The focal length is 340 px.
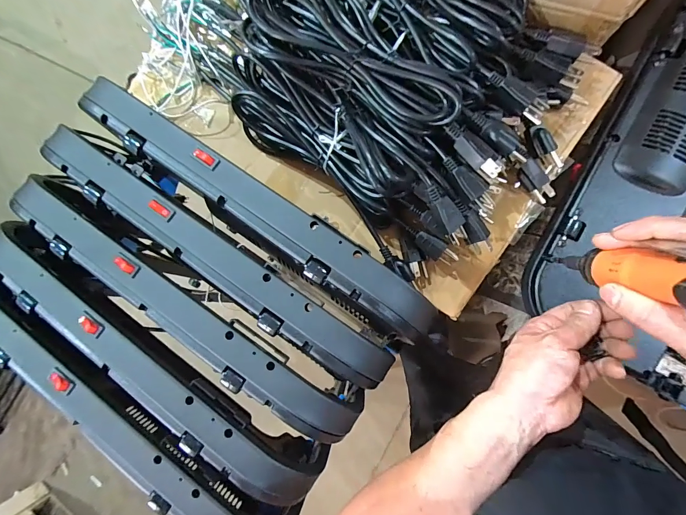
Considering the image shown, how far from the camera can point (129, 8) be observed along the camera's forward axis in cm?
166.8

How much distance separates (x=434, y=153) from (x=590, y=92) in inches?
8.29

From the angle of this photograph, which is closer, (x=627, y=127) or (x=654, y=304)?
(x=654, y=304)

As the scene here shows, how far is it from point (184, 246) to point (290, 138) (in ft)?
0.58

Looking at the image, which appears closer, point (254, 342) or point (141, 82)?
point (254, 342)

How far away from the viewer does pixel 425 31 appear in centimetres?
37.4

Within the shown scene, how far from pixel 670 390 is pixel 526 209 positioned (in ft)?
0.88

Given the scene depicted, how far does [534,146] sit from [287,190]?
29.8 centimetres

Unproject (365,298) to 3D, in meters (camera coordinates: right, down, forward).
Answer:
(0.021, 0.038, 0.321)

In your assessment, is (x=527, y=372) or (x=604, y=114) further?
(x=604, y=114)

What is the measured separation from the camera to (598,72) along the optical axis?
39.3 centimetres

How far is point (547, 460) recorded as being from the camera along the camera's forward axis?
1.143 feet

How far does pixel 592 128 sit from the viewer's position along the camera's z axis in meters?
0.45

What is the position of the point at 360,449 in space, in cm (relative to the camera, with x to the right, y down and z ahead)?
(6.5, 70.4, 126.0)

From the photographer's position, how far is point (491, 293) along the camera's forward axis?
19.37 inches

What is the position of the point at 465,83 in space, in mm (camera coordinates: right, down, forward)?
(126, -178, 352)

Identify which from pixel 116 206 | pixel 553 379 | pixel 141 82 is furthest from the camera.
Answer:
pixel 141 82

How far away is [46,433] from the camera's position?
5.140 feet

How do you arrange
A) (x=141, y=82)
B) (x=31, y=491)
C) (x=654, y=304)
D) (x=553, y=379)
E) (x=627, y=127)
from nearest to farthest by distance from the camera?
1. (x=654, y=304)
2. (x=553, y=379)
3. (x=627, y=127)
4. (x=141, y=82)
5. (x=31, y=491)

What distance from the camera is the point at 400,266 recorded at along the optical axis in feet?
1.31

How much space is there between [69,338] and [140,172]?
289 millimetres

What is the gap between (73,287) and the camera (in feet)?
1.18

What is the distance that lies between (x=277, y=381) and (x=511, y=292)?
0.34m
